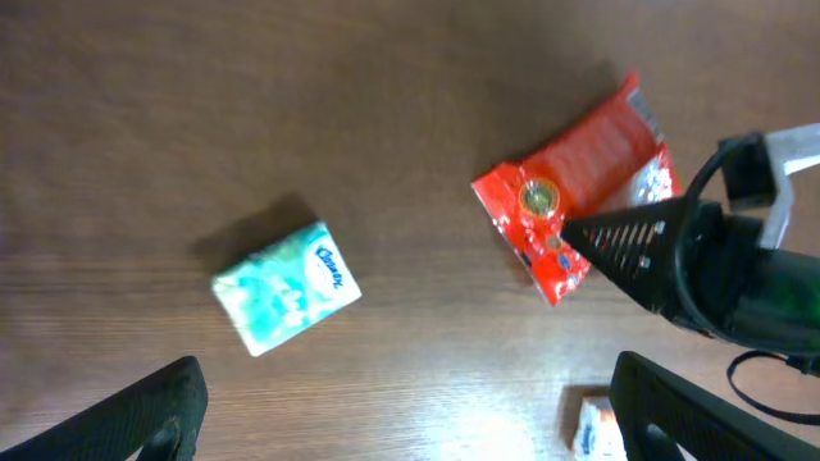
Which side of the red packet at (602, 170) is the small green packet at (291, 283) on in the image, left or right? left
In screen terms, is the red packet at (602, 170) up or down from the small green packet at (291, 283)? up
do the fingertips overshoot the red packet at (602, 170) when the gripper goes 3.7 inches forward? no
